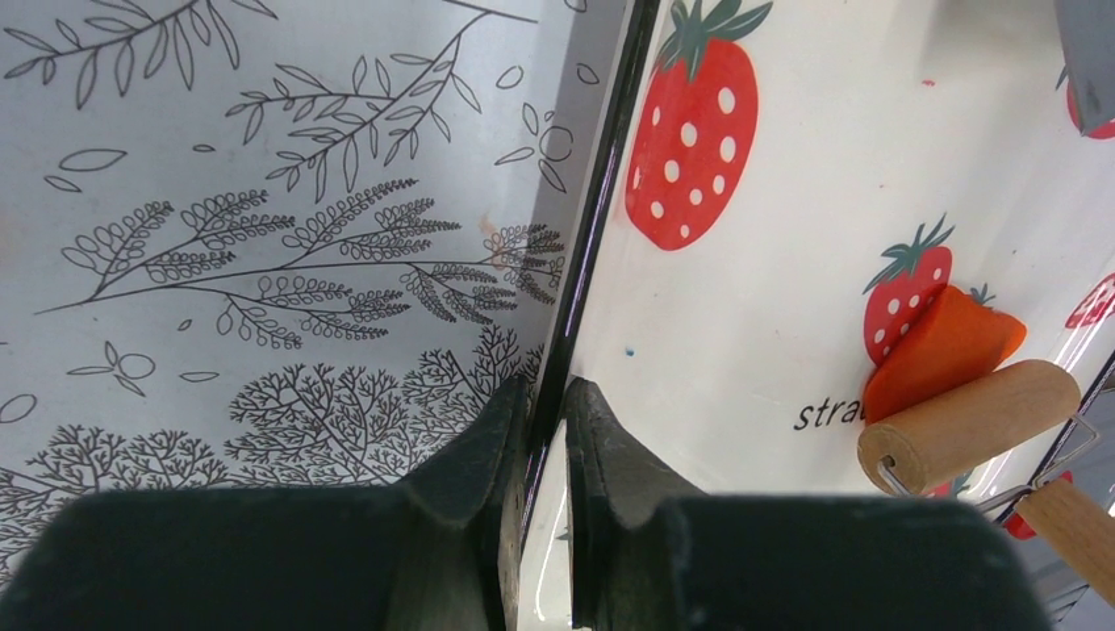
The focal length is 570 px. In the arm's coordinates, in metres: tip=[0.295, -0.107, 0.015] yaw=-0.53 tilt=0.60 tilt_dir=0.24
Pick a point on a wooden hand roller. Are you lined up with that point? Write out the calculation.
Wooden hand roller: pixel (942, 437)
Going straight down, the gripper lands at: (547, 387)
Gap right in the picture ≈ 0.161 m
Gap up in the picture ≈ -0.057 m
Picture right, in the arm's axes = (cos(yaw), sin(yaw)) = (cos(-0.53), sin(-0.53)) = (0.863, -0.506)
Picture up, in the arm's axes = (-sin(yaw), cos(yaw)) = (0.506, 0.863)
Move = gap right × picture right + gap up × picture up = 0.161 × (0.863, -0.506) + (-0.057) × (0.506, 0.863) = (0.110, -0.131) m
Goal = tip + move = (0.295, -0.107) + (0.110, -0.131) = (0.405, -0.238) m
Distance to move = √(0.110² + (-0.131)²) = 0.171 m
Lined up (within 0.02 m)? 0.171 ≥ 0.02, so no
